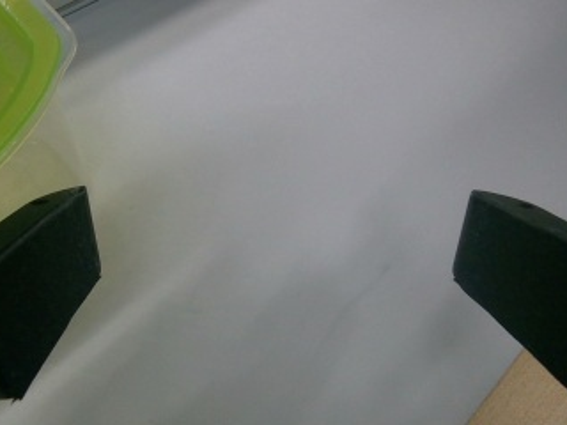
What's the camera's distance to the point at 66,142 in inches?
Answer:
6.1
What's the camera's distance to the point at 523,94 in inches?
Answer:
7.2
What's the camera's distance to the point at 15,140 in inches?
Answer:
3.2
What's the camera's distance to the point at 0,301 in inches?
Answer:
2.3
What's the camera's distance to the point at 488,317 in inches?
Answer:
5.2
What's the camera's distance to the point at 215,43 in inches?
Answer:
7.5
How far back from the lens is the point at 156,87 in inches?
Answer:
6.8
